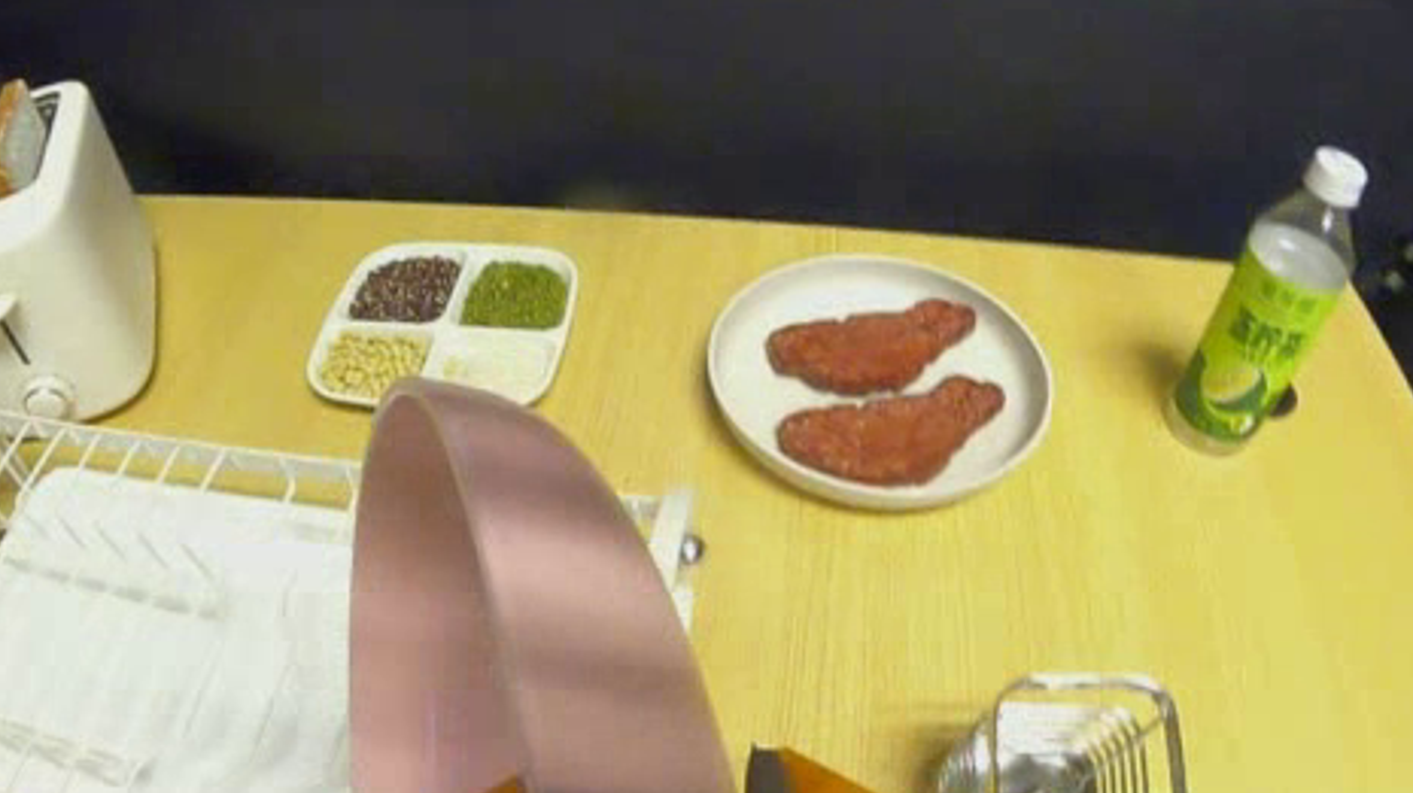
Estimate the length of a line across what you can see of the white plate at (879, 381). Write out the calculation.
Actual span ≈ 20.2 cm
Edge pixels: (709, 382), (1049, 382)
Span in pixels = 1049 - 709 = 340 px
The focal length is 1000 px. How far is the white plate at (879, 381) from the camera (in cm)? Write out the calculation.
Distance = focal length · actual span / span in pixels = 1000 · 20.2 / 340 = 59.4 cm
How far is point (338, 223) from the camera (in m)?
0.715
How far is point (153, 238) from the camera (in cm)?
70.8
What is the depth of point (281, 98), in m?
0.730
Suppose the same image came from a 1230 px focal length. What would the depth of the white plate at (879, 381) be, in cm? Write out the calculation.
Distance = focal length · actual span / span in pixels = 1230 · 20.2 / 340 = 73.1 cm
